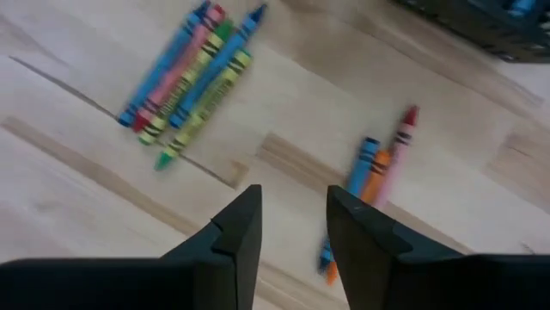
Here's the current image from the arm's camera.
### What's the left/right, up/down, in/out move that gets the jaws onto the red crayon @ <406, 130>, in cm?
6.9 centimetres to the right, 1.0 centimetres up, 6.5 centimetres forward

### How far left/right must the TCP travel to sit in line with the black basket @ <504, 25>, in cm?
8.9 centimetres to the right

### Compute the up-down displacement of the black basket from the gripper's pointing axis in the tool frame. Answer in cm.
6.5 centimetres up

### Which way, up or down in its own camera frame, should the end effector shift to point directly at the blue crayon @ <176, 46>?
up

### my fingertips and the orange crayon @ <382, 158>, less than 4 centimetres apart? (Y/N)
N

